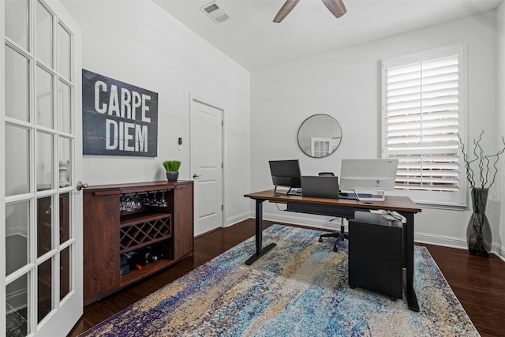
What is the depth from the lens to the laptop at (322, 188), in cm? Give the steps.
Edge pixels: (301, 186), (338, 187)
Physical size across the view ≈ 38.6 cm
Size in the image = √((338 − 301)² + (187 − 186)²) = 37 px
Focal length ≈ 230 px
Depth = focal length × physical size ÷ size in the image = 230 × 38.6 ÷ 37 = 239.9 cm
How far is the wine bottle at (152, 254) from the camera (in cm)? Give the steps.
Edge pixels: (142, 254), (163, 254)
Physical size across the view ≈ 22.5 cm
Size in the image = 163 − 142 = 21 px
Depth = focal length × physical size ÷ size in the image = 230 × 22.5 ÷ 21 = 246.4 cm
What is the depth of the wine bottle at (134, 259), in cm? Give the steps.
Edge pixels: (133, 251), (133, 269)
Physical size across the view ≈ 18.6 cm
Size in the image = 269 − 251 = 18 px
Depth = focal length × physical size ÷ size in the image = 230 × 18.6 ÷ 18 = 237.7 cm
